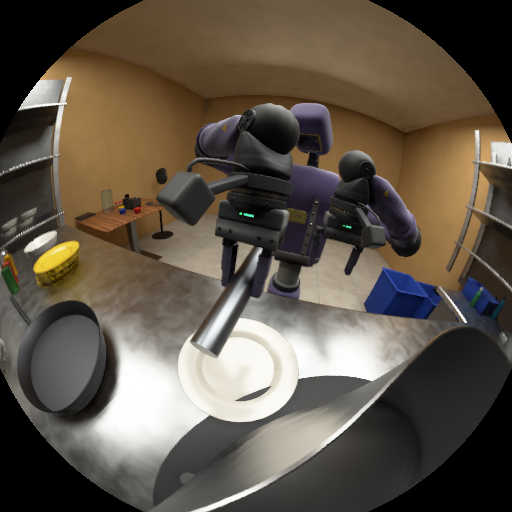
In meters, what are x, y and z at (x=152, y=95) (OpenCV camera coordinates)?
(-1.782, -2.764, 1.535)

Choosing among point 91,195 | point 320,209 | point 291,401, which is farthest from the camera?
point 91,195

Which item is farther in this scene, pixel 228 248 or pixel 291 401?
pixel 291 401

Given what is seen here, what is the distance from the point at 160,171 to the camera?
2.30 m

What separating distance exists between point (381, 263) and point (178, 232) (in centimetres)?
428.6

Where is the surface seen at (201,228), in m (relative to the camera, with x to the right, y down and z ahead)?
(-1.122, -0.566, 3.313)

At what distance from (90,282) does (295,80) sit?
3.75 meters

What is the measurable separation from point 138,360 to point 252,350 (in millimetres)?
252

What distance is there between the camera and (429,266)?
1.65 metres

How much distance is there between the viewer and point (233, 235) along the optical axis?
17.1cm

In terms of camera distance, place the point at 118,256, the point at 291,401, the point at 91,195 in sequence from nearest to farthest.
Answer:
the point at 291,401 < the point at 118,256 < the point at 91,195

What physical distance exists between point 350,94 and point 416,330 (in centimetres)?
368.1

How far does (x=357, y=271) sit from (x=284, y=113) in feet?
9.80

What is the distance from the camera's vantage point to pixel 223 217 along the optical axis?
168mm

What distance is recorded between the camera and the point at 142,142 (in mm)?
1922

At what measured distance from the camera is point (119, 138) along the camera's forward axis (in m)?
1.46

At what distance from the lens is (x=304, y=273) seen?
2.30m

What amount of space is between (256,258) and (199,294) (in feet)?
1.01

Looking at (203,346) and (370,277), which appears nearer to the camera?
(203,346)

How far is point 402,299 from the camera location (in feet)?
3.95

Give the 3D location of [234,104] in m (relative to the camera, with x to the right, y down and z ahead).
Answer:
(-0.509, -3.585, 2.822)

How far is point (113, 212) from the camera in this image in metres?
1.47

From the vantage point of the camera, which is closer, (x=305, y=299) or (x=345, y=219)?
(x=345, y=219)
